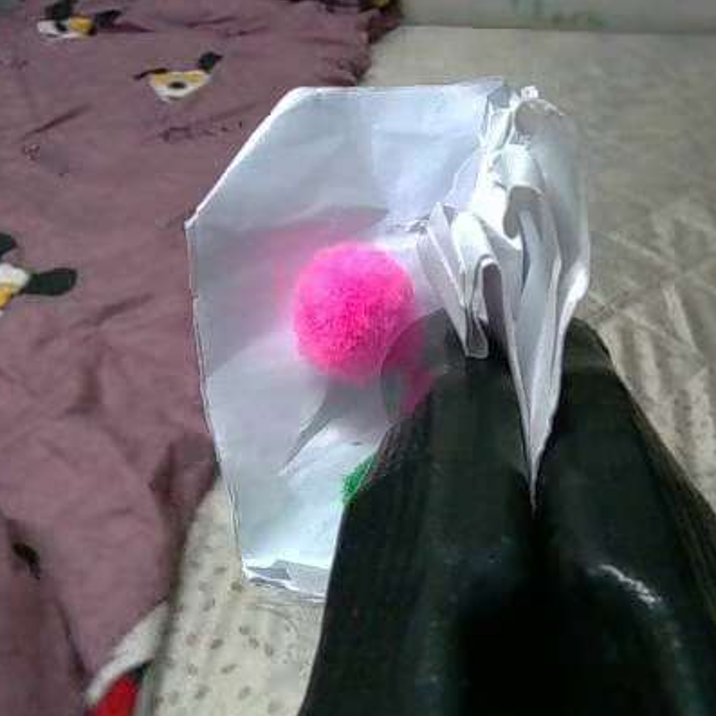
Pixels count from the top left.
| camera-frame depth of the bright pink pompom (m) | 0.103 |
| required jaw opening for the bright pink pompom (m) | 0.017 |
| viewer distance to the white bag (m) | 0.109 |
